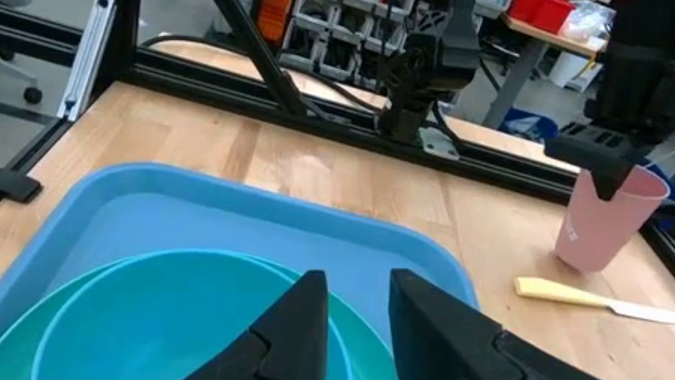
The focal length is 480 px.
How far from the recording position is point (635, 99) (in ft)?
1.32

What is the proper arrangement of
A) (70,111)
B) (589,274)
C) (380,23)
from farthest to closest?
(380,23), (589,274), (70,111)

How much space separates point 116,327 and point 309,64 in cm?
202.8

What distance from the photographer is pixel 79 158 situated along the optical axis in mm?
439

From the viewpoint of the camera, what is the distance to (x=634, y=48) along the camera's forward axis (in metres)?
0.39

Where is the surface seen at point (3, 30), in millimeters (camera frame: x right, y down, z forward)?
(-400, -191, 555)

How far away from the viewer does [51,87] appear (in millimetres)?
1960

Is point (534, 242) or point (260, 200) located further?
point (534, 242)

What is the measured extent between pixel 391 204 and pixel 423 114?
0.14 m

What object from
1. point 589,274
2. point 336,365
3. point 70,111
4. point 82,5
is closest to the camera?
point 336,365

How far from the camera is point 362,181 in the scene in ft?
1.85

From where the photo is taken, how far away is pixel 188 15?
288.9 centimetres

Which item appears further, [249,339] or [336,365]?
[336,365]

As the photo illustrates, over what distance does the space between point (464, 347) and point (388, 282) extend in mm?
374

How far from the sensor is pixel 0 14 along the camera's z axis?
575 mm

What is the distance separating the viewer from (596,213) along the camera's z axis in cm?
50.8

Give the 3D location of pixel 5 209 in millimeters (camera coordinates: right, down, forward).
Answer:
(-264, 15, 364)

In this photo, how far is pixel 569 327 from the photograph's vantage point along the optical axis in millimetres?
469

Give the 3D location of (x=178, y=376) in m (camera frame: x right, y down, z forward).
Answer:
(-0.099, 0.116, 0.290)

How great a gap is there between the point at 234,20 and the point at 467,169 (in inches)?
13.54

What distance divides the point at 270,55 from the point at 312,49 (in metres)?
1.69

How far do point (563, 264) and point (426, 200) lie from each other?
16.8 centimetres

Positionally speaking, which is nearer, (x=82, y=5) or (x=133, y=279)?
(x=133, y=279)
